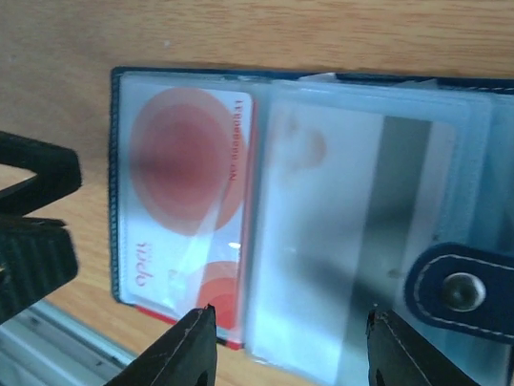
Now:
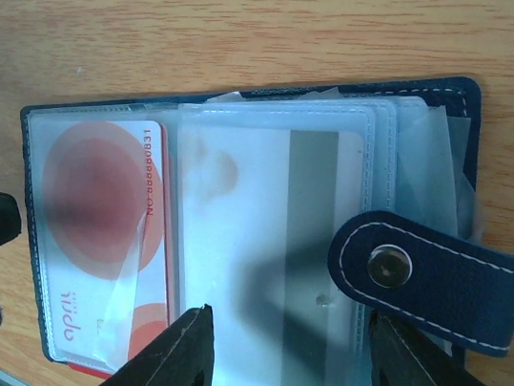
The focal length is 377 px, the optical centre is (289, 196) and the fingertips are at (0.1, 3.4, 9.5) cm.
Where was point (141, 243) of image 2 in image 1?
[221, 205]
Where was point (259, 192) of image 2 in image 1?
[345, 167]
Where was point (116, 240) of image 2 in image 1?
[197, 200]
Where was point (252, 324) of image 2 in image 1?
[321, 288]
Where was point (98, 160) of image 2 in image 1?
[187, 124]
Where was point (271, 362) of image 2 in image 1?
[335, 324]
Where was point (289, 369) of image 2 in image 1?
[353, 331]
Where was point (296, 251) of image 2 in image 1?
[374, 221]
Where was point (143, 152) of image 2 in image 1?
[232, 121]
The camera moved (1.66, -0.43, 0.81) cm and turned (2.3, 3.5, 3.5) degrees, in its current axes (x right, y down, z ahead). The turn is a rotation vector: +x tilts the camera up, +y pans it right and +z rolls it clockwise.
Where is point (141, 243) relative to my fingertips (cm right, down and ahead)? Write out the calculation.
Match in image 1: (221, 205)
Lens distortion: small
Without the rotation = (221, 205) rotated by (-2.3, -3.5, -3.5) degrees = (198, 225)
Shift in x = 198 - 141 = 57 px
Pixels from centre = 198 - 289 = -91 px
Depth = (focal length * move right - pixels from centre * move ahead) / shift = (377 * 1.66 - (-91) * 0.81) / 57 = (625.82 - (-73.71)) / 57 = 699.53 / 57 = 12.3 cm
Right of the camera = (x - centre x) * depth / focal length = (141 - 289) * 12.3 / 377 = -4.8 cm
Down from the camera = (y - centre y) * depth / focal length = (243 - 196) * 12.3 / 377 = 1.5 cm
From the fingertips = (right, down, depth) - fingertips = (-4.8, 1.5, 12.3) - (0.1, 3.4, 9.5) = (-4.9, -1.9, 2.8) cm
Is that point where the fingertips would close? no
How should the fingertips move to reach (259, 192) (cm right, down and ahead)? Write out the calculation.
Match in image 1: (345, 167)
Lens distortion: small
Without the rotation = (345, 167) rotated by (-2.3, -3.5, -3.5) degrees = (320, 180)
Shift in x = 320 - 259 = 61 px
Pixels from centre = 320 - 289 = 31 px
Depth = (focal length * move right - pixels from centre * move ahead) / shift = (377 * 1.66 - 31 * 0.81) / 61 = (625.82 - 25.11) / 61 = 600.71 / 61 = 9.8 cm
Right of the camera = (x - centre x) * depth / focal length = (259 - 289) * 9.8 / 377 = -0.8 cm
Down from the camera = (y - centre y) * depth / focal length = (192 - 196) * 9.8 / 377 = -0.1 cm
From the fingertips = (right, down, depth) - fingertips = (-0.8, -0.1, 9.8) - (0.1, 3.4, 9.5) = (-0.9, -3.5, 0.3) cm
Is that point where the fingertips would close? no
